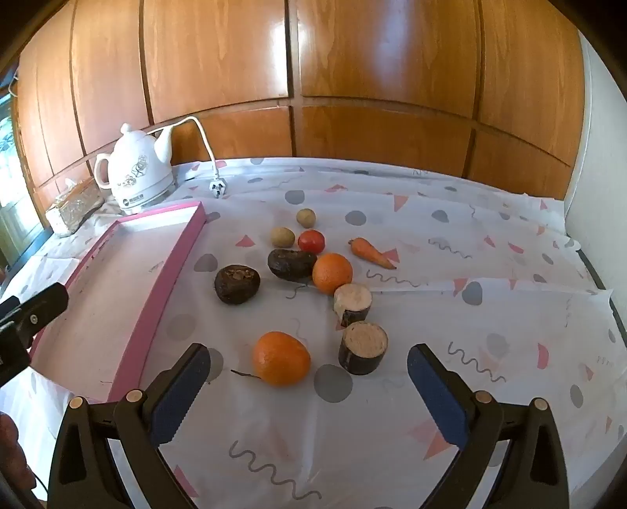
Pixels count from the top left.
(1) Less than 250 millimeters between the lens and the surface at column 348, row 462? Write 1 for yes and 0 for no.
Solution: 1
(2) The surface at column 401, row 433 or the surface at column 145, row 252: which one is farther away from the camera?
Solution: I think the surface at column 145, row 252.
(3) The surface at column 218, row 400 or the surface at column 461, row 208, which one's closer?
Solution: The surface at column 218, row 400 is closest.
